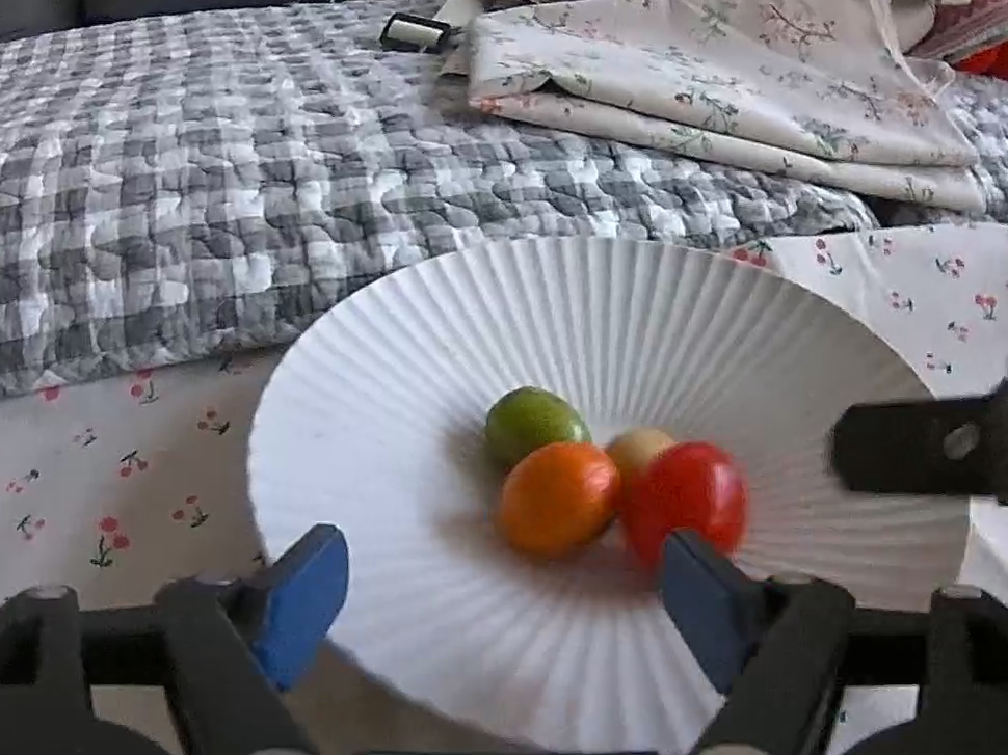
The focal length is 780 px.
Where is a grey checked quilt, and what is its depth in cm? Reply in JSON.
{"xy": [101, 203], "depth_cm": 30.1}
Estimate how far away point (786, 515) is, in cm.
23.1
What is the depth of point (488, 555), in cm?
22.1
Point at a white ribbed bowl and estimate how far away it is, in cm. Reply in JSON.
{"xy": [413, 389], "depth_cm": 26.0}
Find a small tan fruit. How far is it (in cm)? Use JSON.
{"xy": [643, 447], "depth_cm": 22.9}
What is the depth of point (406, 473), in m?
0.236
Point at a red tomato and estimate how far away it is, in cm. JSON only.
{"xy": [688, 506], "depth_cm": 20.6}
